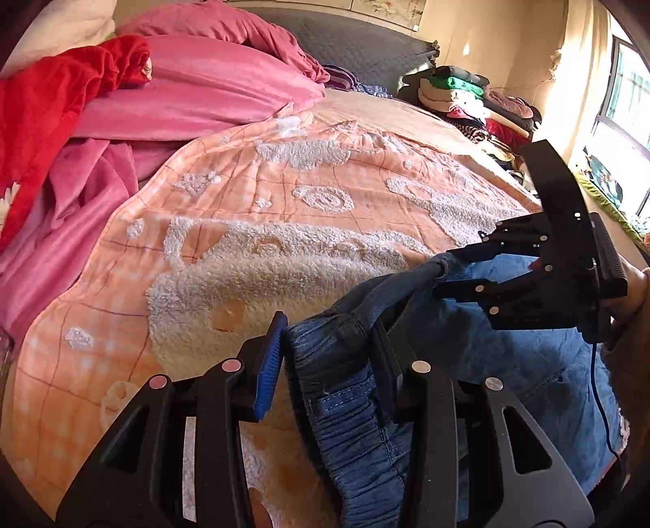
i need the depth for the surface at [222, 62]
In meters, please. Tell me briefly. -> Maybe 0.311m.
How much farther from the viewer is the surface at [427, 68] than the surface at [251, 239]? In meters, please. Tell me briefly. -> Looks like 1.236m.
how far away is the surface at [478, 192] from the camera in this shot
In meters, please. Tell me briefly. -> It's 0.446m away.
